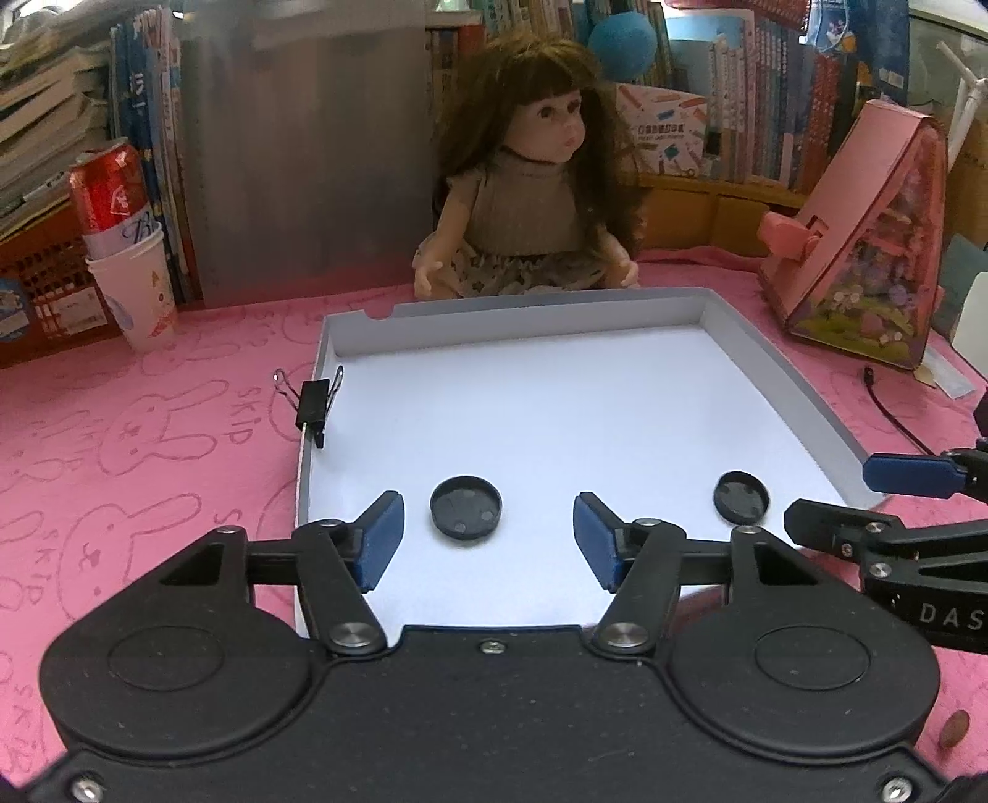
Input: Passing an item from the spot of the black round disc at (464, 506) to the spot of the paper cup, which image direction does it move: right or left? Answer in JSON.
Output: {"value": "left"}
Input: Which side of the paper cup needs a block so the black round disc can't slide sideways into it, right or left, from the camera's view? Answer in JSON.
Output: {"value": "right"}
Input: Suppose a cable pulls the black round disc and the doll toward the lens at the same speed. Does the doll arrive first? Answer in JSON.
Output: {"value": "no"}
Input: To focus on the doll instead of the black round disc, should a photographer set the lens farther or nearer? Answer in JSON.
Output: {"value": "farther"}
